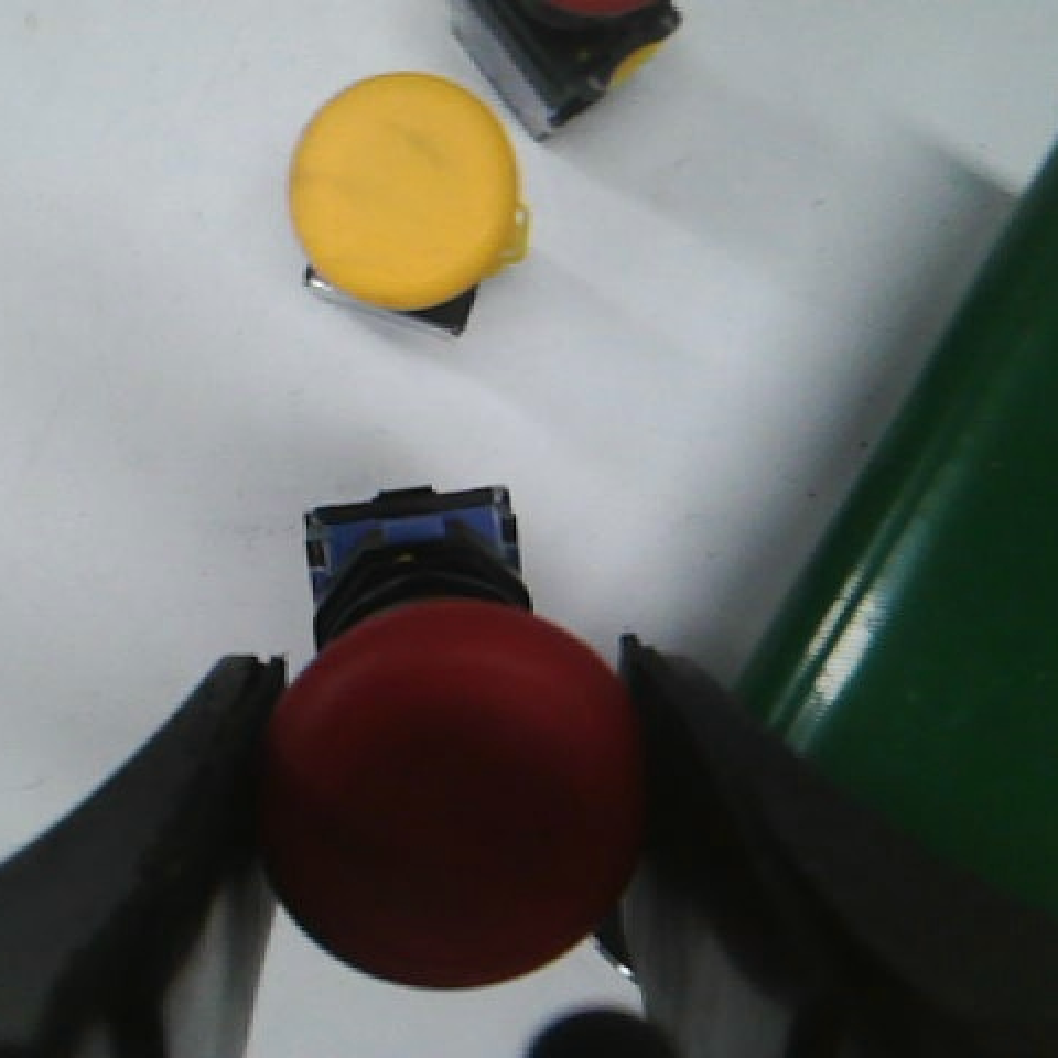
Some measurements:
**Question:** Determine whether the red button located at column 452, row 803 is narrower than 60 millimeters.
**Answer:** Yes.

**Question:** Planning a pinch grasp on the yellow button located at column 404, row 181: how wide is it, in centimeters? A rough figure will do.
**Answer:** About 4 centimeters.

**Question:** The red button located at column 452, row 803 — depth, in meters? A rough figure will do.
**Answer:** Maybe 0.10 meters.

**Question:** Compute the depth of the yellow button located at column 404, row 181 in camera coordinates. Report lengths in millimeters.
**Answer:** Its depth is about 177 millimeters.

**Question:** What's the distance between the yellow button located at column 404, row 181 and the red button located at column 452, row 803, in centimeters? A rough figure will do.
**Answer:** That's roughly 11 centimeters.

